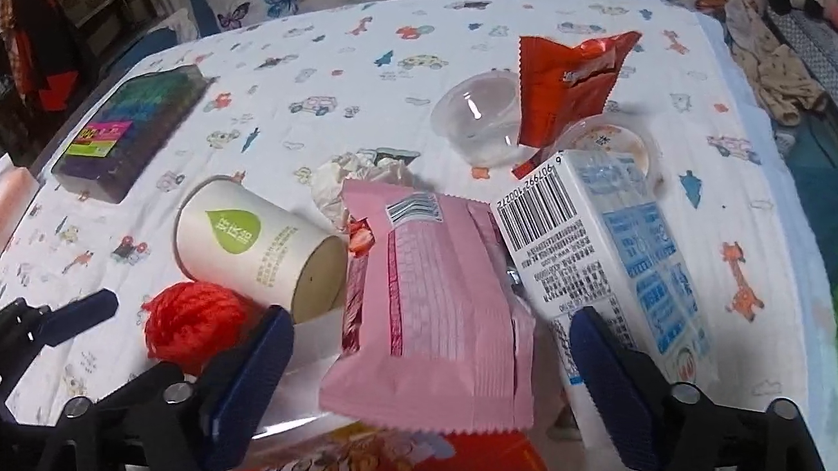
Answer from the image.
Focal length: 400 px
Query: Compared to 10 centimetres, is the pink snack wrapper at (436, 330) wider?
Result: no
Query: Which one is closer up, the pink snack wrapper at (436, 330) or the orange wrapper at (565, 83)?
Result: pink snack wrapper
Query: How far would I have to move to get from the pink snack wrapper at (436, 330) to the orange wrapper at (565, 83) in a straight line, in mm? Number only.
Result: 145
